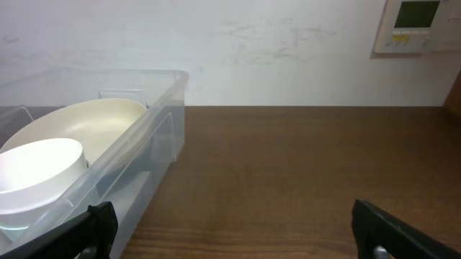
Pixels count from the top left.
Query: I need the distance between the fingertips and the container at pixel <120, 180>.
Result: 17.3 cm
